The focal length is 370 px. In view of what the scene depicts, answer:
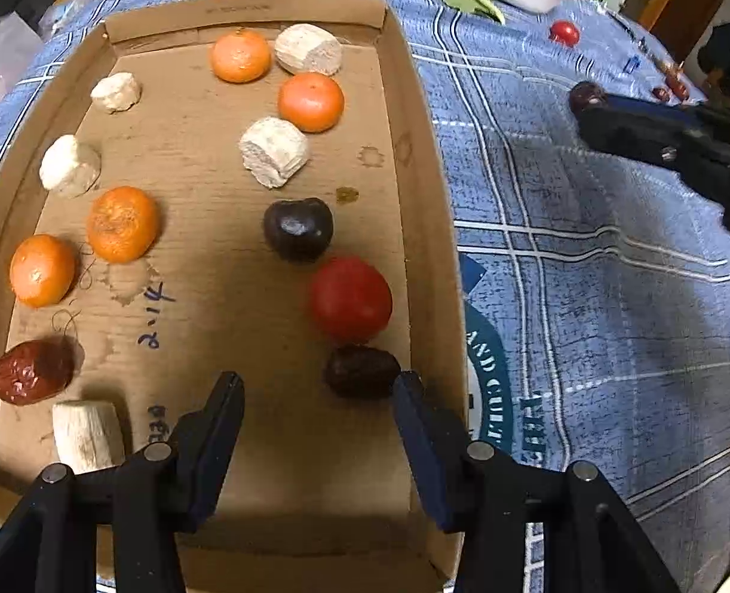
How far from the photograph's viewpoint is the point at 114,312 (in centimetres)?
12.8

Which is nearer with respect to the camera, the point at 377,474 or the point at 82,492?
the point at 82,492

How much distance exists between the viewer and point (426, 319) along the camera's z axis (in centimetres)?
13.8

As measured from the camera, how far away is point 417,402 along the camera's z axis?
0.100m

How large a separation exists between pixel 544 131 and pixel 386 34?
123mm

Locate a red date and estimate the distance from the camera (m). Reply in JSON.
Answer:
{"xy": [30, 371], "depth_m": 0.093}

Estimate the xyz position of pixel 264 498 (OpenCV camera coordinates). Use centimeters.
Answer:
(-3.5, 7.5, 11.7)

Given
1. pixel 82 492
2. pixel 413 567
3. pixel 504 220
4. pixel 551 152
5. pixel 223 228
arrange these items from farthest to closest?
pixel 551 152 → pixel 504 220 → pixel 223 228 → pixel 413 567 → pixel 82 492

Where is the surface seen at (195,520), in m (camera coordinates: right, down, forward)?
(-0.033, 0.047, 0.059)

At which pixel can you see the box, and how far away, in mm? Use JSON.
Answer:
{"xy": [426, 192], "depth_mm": 146}

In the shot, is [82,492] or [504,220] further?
[504,220]

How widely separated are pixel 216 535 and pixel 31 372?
0.095 meters

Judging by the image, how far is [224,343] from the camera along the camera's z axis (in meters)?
0.133

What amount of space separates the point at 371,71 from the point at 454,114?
0.059 meters

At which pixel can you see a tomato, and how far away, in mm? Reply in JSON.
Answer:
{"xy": [350, 298], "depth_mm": 123}

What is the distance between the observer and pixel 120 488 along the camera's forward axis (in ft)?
0.182

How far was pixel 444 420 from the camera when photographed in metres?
0.092

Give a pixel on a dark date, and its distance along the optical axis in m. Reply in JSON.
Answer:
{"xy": [360, 371], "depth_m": 0.126}

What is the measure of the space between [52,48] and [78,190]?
0.204 meters

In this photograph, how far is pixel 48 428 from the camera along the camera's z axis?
106 mm

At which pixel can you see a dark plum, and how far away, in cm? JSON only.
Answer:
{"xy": [297, 229], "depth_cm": 13.5}

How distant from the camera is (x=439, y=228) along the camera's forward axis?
134 millimetres
